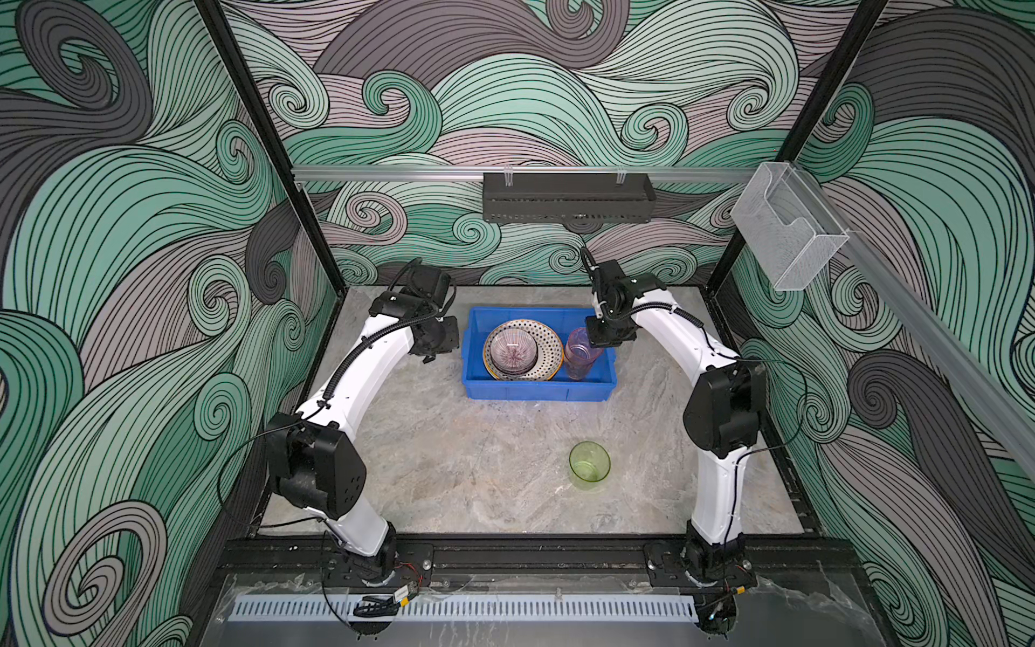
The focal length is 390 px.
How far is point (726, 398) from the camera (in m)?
0.52
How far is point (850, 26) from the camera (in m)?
0.74
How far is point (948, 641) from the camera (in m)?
0.61
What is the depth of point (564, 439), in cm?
92.1
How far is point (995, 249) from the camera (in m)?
0.55
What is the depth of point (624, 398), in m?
0.99
